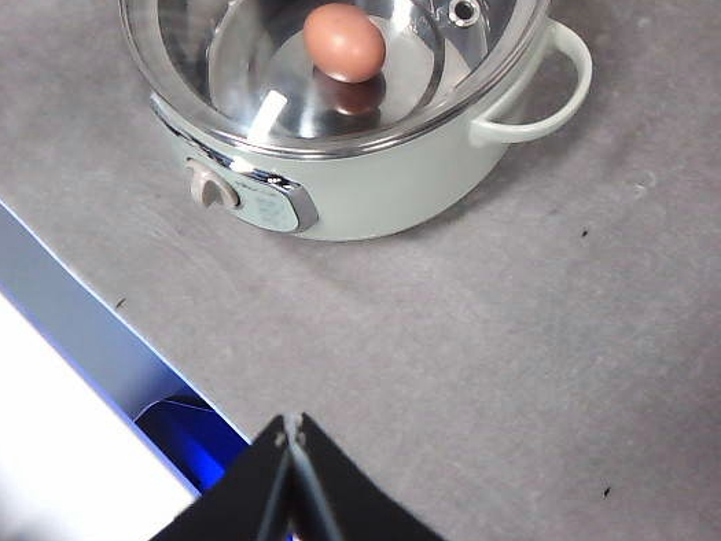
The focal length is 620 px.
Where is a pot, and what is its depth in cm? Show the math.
Position in the image: (393, 202)
Edges: (155, 112), (574, 112)
Apparent span = 574 − 155 = 419 px
Physical span ≈ 22.6 cm
Distance = focal length × physical span ÷ apparent span = 620 × 22.6 ÷ 419 = 33.4 cm
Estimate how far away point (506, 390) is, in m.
0.400
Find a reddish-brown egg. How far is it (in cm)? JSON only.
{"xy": [342, 40], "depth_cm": 38.3}
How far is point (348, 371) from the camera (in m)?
0.421
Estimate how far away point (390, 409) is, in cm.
41.0
